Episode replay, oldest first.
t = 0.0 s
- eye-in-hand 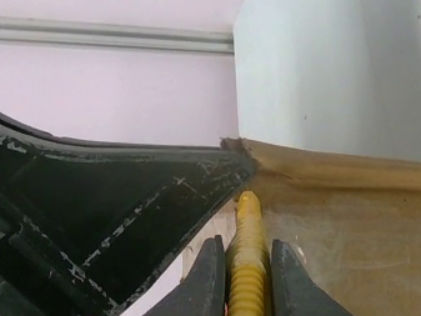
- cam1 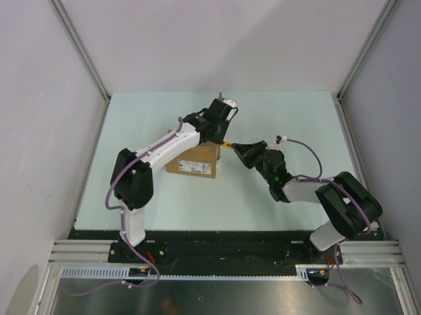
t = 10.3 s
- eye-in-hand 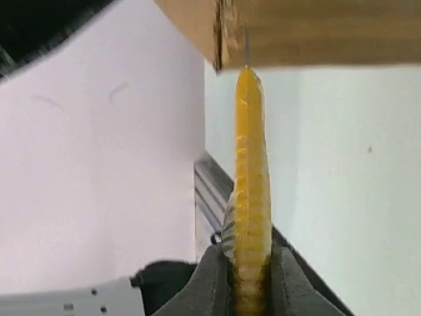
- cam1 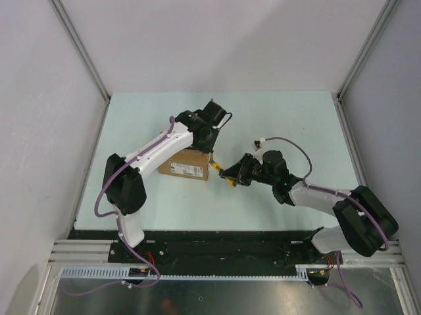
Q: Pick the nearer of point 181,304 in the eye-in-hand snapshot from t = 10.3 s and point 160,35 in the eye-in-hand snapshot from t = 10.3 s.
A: Point 181,304 in the eye-in-hand snapshot from t = 10.3 s is the nearer one.
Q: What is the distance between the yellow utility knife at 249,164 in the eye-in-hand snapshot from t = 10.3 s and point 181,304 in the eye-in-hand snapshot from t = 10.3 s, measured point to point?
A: I'd say 5.4 cm.
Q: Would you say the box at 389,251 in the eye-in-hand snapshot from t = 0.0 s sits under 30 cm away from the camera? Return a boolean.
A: true
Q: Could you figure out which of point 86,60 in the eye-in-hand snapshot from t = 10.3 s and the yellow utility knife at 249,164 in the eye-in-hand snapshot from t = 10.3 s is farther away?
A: That would be point 86,60 in the eye-in-hand snapshot from t = 10.3 s.
